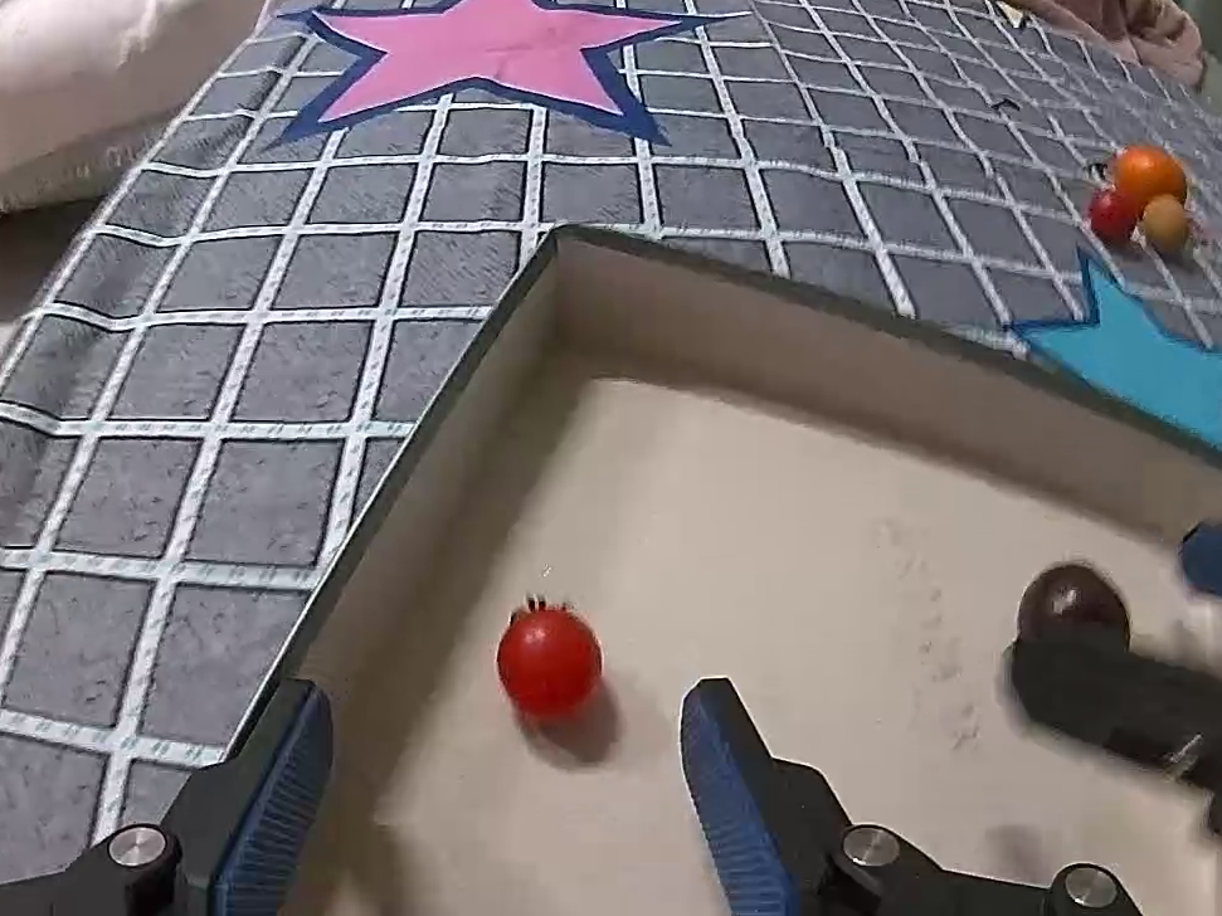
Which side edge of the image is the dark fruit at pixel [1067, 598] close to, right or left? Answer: right
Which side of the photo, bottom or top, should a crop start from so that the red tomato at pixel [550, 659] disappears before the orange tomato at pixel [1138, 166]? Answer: bottom
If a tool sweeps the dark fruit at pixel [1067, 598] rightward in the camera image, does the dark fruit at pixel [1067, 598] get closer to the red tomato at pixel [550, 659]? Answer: no
